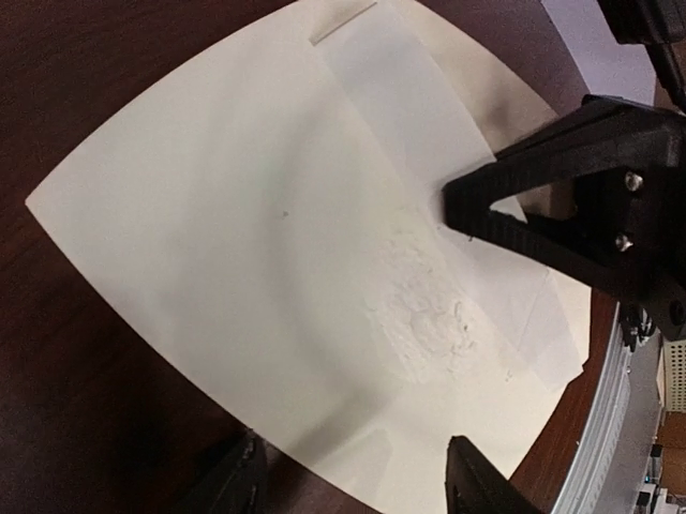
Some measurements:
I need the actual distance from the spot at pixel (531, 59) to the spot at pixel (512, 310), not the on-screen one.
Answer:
about 10.0 inches
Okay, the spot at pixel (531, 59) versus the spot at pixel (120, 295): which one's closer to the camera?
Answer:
the spot at pixel (120, 295)
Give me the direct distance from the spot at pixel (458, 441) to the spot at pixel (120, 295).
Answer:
about 3.8 inches
